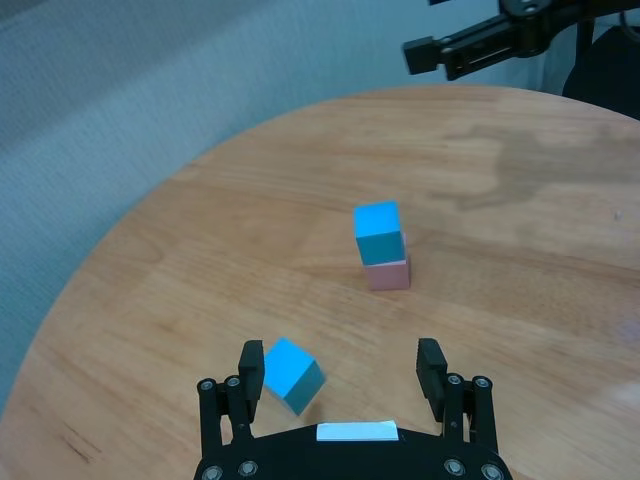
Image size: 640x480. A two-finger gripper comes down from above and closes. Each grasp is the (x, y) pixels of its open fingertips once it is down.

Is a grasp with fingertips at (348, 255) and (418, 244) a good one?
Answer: Yes

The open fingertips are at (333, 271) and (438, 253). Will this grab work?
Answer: Yes

